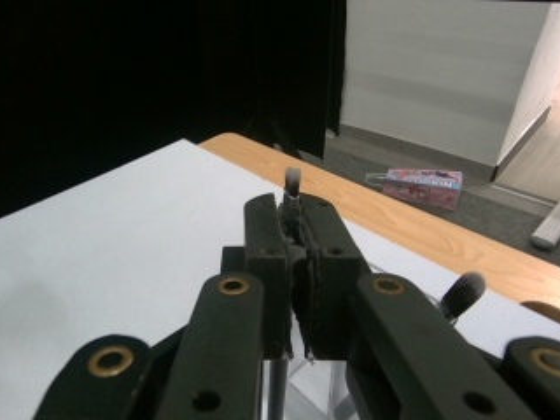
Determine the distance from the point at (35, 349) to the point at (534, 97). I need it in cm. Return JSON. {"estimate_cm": 190}
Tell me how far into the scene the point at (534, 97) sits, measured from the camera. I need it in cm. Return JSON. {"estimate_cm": 163}
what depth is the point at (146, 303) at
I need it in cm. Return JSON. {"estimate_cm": 36}
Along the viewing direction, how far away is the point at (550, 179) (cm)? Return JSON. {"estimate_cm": 162}
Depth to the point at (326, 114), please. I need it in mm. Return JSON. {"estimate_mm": 1411}
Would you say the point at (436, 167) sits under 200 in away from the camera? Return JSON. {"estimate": true}
